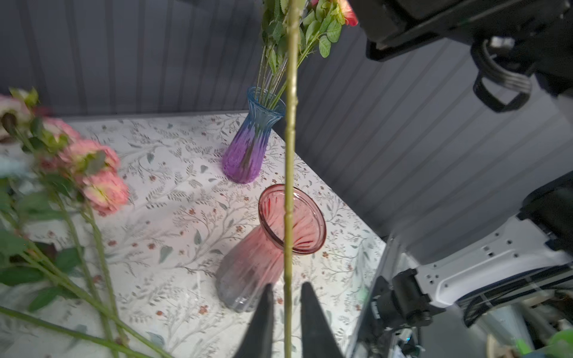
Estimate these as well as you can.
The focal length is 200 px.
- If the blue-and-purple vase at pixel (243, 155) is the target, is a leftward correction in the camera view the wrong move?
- no
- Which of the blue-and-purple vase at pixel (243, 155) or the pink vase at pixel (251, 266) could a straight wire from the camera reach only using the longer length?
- the blue-and-purple vase
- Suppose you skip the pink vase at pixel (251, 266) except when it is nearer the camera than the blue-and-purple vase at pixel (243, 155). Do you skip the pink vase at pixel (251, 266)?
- no
